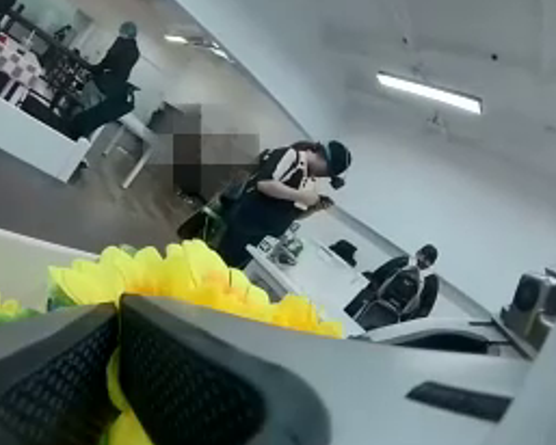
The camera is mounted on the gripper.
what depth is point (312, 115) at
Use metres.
5.003m.

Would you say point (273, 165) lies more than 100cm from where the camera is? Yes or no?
Yes.

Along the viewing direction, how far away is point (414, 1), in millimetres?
2961mm.

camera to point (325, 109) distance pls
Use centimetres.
511.8cm.

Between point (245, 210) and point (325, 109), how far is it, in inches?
149.8in.

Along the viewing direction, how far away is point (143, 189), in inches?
162.9in.

